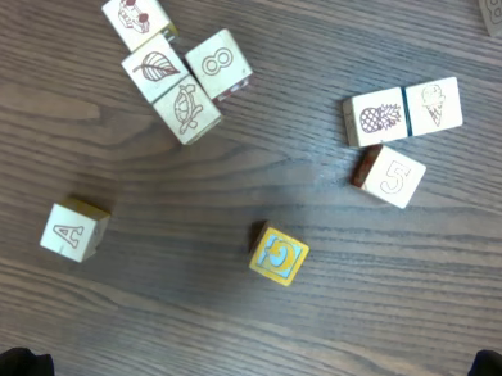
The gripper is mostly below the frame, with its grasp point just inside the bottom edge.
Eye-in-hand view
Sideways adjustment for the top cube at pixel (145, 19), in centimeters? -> left 5.7 cm
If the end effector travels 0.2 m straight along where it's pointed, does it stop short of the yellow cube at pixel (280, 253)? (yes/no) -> no
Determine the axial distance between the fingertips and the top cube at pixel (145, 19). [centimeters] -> 20.1 cm
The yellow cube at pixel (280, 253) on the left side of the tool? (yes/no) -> no
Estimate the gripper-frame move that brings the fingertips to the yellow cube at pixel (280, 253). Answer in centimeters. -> right 2.4 cm, then down 5.9 cm, then forward 16.0 cm
